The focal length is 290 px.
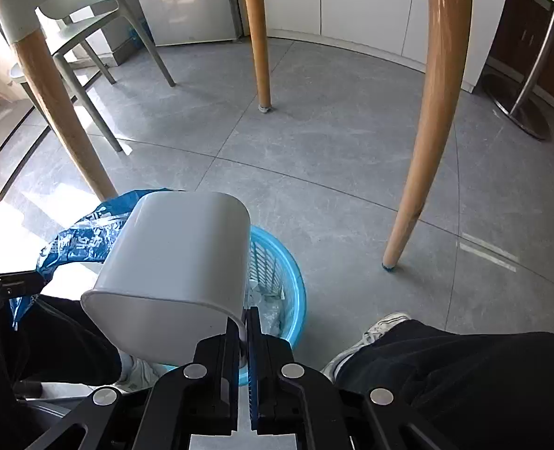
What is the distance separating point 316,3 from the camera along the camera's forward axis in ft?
3.26

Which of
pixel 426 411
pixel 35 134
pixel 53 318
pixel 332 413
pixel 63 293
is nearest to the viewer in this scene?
pixel 332 413

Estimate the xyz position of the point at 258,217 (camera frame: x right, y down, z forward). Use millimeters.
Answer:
(-49, -21, 769)

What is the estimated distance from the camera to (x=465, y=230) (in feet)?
2.40

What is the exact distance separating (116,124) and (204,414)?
4.020 feet

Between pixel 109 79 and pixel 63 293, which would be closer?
pixel 63 293

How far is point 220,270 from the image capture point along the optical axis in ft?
0.36

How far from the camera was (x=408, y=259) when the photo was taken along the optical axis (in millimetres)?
699

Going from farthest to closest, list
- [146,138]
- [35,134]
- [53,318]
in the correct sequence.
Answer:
[35,134] → [146,138] → [53,318]

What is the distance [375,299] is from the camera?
0.66 metres

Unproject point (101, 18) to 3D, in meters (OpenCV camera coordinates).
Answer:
(-0.531, -0.691, 0.625)

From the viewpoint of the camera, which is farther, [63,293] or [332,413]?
[63,293]

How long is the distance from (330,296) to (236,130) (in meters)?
0.61

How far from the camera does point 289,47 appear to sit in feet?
3.93

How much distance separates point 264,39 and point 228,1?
0.64 meters

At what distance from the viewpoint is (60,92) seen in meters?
0.29

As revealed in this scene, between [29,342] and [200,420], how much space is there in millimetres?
392

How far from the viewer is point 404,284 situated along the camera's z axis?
26.27 inches

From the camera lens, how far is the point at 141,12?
116.1cm

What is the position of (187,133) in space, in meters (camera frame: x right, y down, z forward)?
(-0.301, -0.325, 0.938)

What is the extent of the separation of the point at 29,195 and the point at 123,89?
665mm

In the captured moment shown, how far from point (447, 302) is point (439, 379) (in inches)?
21.66

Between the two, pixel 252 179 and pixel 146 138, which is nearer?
pixel 252 179
